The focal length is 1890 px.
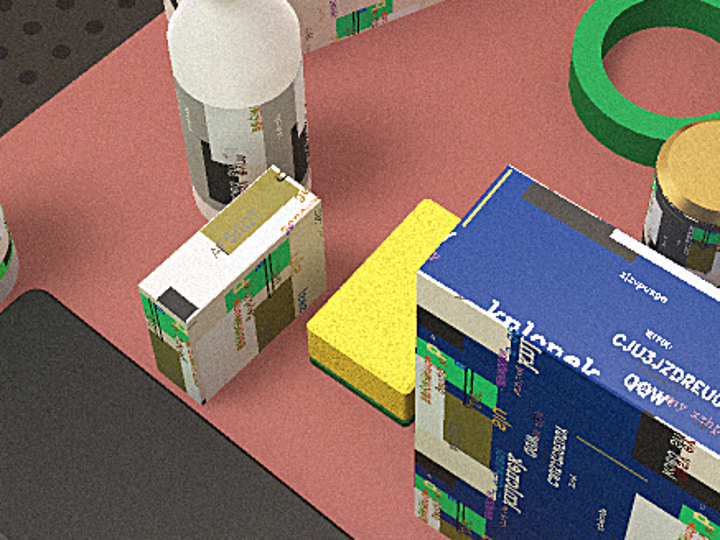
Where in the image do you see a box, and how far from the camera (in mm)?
(236, 283), 809 mm

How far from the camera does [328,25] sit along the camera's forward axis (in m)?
0.952

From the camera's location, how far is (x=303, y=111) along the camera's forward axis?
861 millimetres

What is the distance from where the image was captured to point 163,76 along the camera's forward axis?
3.140 ft

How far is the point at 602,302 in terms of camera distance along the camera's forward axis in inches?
25.41

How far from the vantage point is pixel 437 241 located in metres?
0.860

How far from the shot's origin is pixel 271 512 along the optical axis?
81.5 centimetres

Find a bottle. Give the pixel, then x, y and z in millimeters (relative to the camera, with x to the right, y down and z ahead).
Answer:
[236,71], at (-52, -84, 803)

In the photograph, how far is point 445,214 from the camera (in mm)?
868

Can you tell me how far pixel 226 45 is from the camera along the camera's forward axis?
0.797 meters
